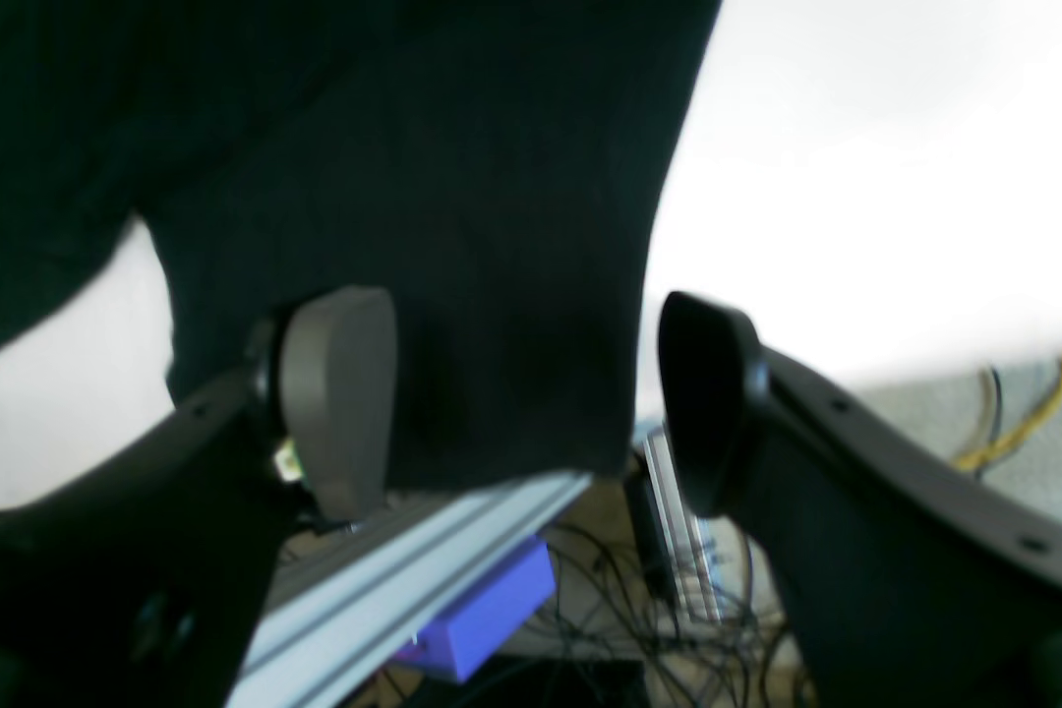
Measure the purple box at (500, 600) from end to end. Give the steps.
Physical size ≈ 12.0 cm
Edge pixels: (425, 672), (548, 556)
Size in the image = √((548 − 425)² + (672 − 556)²) = 169 px
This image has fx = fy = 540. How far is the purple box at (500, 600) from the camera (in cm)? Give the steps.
Distance = focal length × physical size / size in the image = 540 × 12.0 / 169 = 38.3 cm
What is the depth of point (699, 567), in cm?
86.6
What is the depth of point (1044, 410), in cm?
66.2
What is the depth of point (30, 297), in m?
0.347
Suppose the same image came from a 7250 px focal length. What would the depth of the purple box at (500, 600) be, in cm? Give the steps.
Distance = focal length × physical size / size in the image = 7250 × 12.0 / 169 = 514.8 cm
